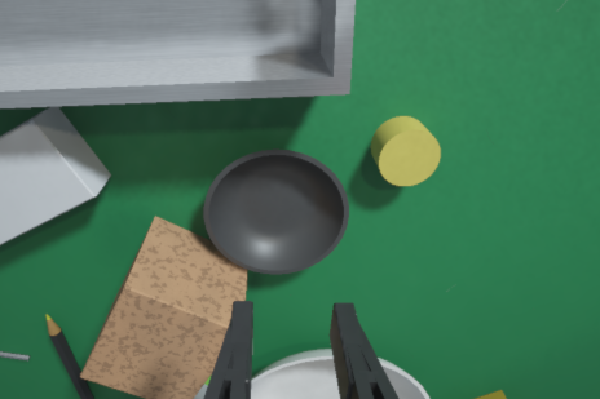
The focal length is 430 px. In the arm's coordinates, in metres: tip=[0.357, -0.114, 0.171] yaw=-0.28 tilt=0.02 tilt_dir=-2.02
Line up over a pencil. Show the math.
Pencil: at (71, 367)
Where the gripper would land: (282, 158)
Error right in the image ≈ -0.158 m
Error up in the image ≈ -0.181 m
Image right, in the arm's axes = (cos(yaw), sin(yaw)) = (cos(-0.28), sin(-0.28)) = (0.961, -0.276)
Image up, in the arm's axes = (-sin(yaw), cos(yaw)) = (0.276, 0.961)
Move = error right × image right + error up × image up = -0.158 × (0.961, -0.276) + (-0.181) × (0.276, 0.961) = (-0.202, -0.130) m
Target = tip + move = (0.357, -0.114) + (-0.202, -0.130) = (0.155, -0.244) m
Length of the move = √((-0.202)² + (-0.130)²) = 0.240 m
Lined up to begin with (within 0.02 m)? 0.240 ≥ 0.02, so no
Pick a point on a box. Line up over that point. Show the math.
Box: at (167, 318)
Where the gripper would land: (282, 158)
Error right in the image ≈ -0.059 m
Error up in the image ≈ -0.066 m
Image right, in the arm's axes = (cos(yaw), sin(yaw)) = (cos(-0.28), sin(-0.28)) = (0.961, -0.276)
Image up, in the arm's axes = (-sin(yaw), cos(yaw)) = (0.276, 0.961)
Move = error right × image right + error up × image up = -0.059 × (0.961, -0.276) + (-0.066) × (0.276, 0.961) = (-0.075, -0.047) m
Target = tip + move = (0.357, -0.114) + (-0.075, -0.047) = (0.282, -0.161) m
Length of the move = √((-0.075)² + (-0.047)²) = 0.089 m
Lined up to begin with (within 0.02 m)? 0.089 ≥ 0.02, so no
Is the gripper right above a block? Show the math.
Block: at (14, 186)
Where the gripper would land: (282, 158)
Error right in the image ≈ -0.143 m
Error up in the image ≈ -0.012 m
Image right, in the arm's axes = (cos(yaw), sin(yaw)) = (cos(-0.28), sin(-0.28)) = (0.961, -0.276)
Image up, in the arm's axes = (-sin(yaw), cos(yaw)) = (0.276, 0.961)
Move = error right × image right + error up × image up = -0.143 × (0.961, -0.276) + (-0.012) × (0.276, 0.961) = (-0.141, 0.028) m
Target = tip + move = (0.357, -0.114) + (-0.141, 0.028) = (0.216, -0.086) m
Length of the move = √((-0.141)² + 0.028²) = 0.144 m
Lined up (within 0.02 m)? 0.144 ≥ 0.02, so no
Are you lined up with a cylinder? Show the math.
Cylinder: at (405, 151)
Where the gripper would land: (282, 158)
Error right in the image ≈ 0.064 m
Error up in the image ≈ 0.010 m
Image right, in the arm's axes = (cos(yaw), sin(yaw)) = (cos(-0.28), sin(-0.28)) = (0.961, -0.276)
Image up, in the arm's axes = (-sin(yaw), cos(yaw)) = (0.276, 0.961)
Move = error right × image right + error up × image up = 0.064 × (0.961, -0.276) + 0.010 × (0.276, 0.961) = (0.064, -0.008) m
Target = tip + move = (0.357, -0.114) + (0.064, -0.008) = (0.421, -0.122) m
Length of the move = √(0.064² + (-0.008)²) = 0.064 m
Lined up (within 0.02 m)? 0.064 ≥ 0.02, so no
